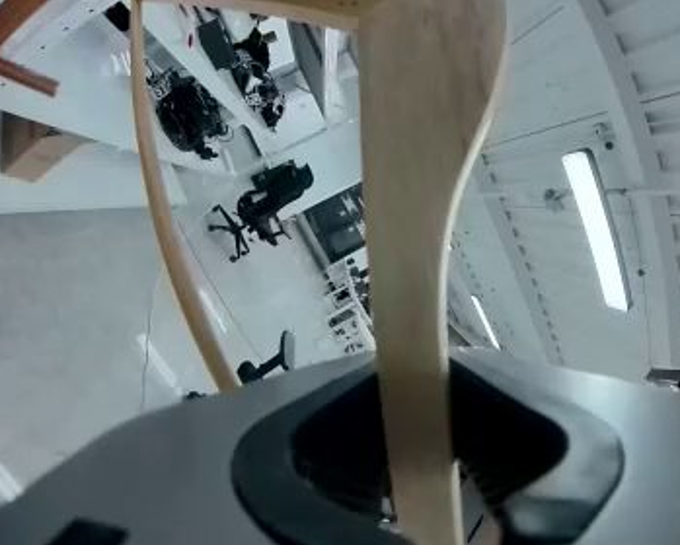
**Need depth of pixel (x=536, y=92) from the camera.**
156 cm

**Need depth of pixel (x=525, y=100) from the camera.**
172 cm

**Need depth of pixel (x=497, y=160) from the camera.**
257 cm

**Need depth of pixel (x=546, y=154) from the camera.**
184 cm

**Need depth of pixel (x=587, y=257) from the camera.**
199 cm

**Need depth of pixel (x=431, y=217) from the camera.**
8 cm

